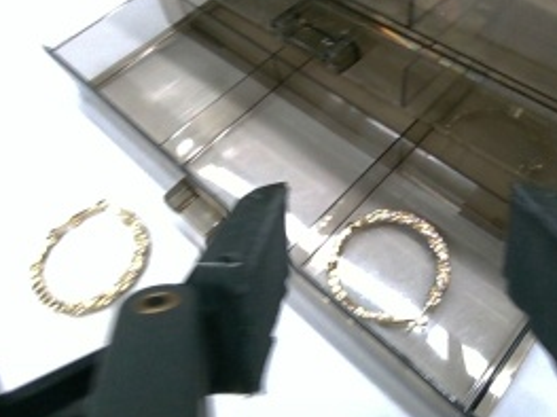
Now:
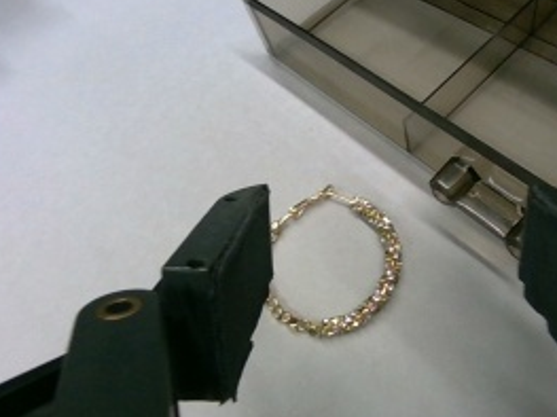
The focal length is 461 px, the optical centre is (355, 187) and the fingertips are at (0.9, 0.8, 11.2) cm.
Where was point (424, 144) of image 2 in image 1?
[171, 170]
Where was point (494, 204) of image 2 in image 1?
[203, 213]
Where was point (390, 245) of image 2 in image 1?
[140, 244]
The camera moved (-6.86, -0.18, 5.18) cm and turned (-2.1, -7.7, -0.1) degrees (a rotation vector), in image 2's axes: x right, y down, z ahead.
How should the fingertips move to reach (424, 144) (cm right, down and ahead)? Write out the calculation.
Same point in image 1: (171, 170)
Lens distortion: small
With the camera's turn undone = (171, 170) rotated by (2.1, 7.7, 0.1) degrees = (239, 154)
Parallax in x = 239 - 424 = -185 px
Pixels from centre = 239 - 355 = -116 px
Depth = (focal length * move right - pixels from centre * move ahead) / parallax = (461 * (-6.86) - (-116) * 5.18) / (-185) = (-3162.46 - (-600.88)) / (-185) = -2561.58 / (-185) = 13.8 cm
Right of the camera = (x - centre x) * depth / focal length = (424 - 355) * 13.8 / 461 = 2.1 cm
Down from the camera = (y - centre y) * depth / focal length = (144 - 187) * 13.8 / 461 = -1.3 cm
Offset = (right, down, depth) - fingertips = (2.1, -1.3, 13.8) - (0.9, 0.8, 11.2) = (1.2, -2.1, 2.6) cm
Between the fingers? no
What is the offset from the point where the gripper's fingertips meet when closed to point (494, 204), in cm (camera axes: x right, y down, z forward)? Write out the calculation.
Same point in image 1: (203, 213)
Lens distortion: small
With the camera's turn undone = (203, 213) rotated by (2.1, 7.7, 0.1) degrees = (269, 195)
Parallax in x = 269 - 494 = -225 px
Pixels from centre = 269 - 355 = -86 px
Depth = (focal length * move right - pixels from centre * move ahead) / parallax = (461 * (-6.86) - (-86) * 5.18) / (-225) = (-3162.46 - (-445.48)) / (-225) = -2716.98 / (-225) = 12.1 cm
Right of the camera = (x - centre x) * depth / focal length = (494 - 355) * 12.1 / 461 = 3.6 cm
Down from the camera = (y - centre y) * depth / focal length = (204 - 187) * 12.1 / 461 = 0.4 cm
Offset = (right, down, depth) - fingertips = (3.6, 0.4, 12.1) - (0.9, 0.8, 11.2) = (2.7, -0.4, 0.9) cm
Between the fingers? maybe
